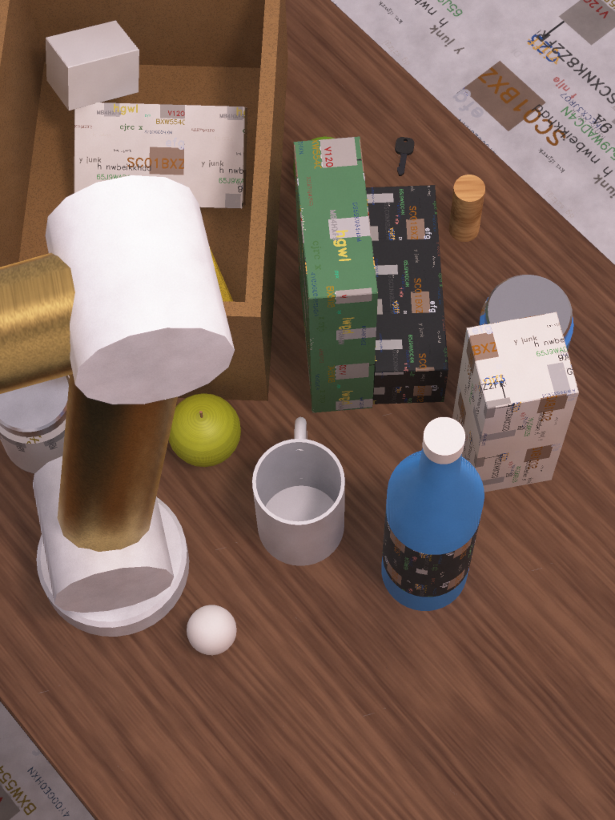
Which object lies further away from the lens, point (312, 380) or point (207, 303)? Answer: point (312, 380)
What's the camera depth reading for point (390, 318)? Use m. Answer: ~1.52 meters
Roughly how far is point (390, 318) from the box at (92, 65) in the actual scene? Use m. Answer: ~0.36 meters
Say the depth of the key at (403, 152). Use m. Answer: ~1.66 meters
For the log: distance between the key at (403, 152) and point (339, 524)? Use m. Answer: ~0.41 meters
